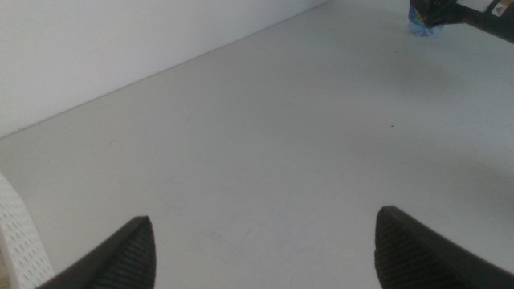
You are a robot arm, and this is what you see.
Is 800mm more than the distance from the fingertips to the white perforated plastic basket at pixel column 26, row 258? Yes
